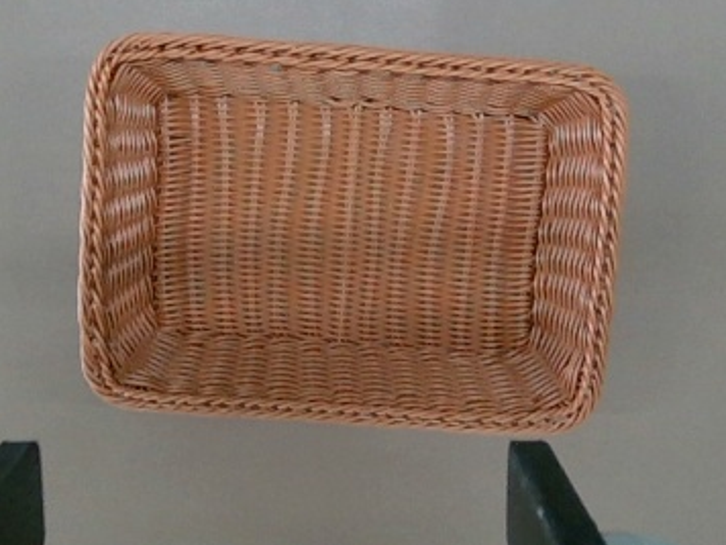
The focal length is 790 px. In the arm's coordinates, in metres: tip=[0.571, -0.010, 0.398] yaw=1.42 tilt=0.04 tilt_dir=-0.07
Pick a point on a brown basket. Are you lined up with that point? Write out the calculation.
Brown basket: pixel (107, 254)
Where the gripper would land: (310, 175)
Offset right in the picture ≈ -0.132 m
Offset up in the picture ≈ -0.042 m
Picture right, in the arm's axes = (cos(yaw), sin(yaw)) = (cos(1.42), sin(1.42)) = (0.150, 0.989)
Picture up, in the arm's axes = (-sin(yaw), cos(yaw)) = (-0.989, 0.150)
Move = offset right × picture right + offset up × picture up = -0.132 × (0.150, 0.989) + (-0.042) × (-0.989, 0.150) = (0.022, -0.137) m
Target = tip + move = (0.571, -0.010) + (0.022, -0.137) = (0.593, -0.147) m
Length of the move = √(0.022² + (-0.137)²) = 0.139 m
Lined up (within 0.02 m)? 0.139 ≥ 0.02, so no
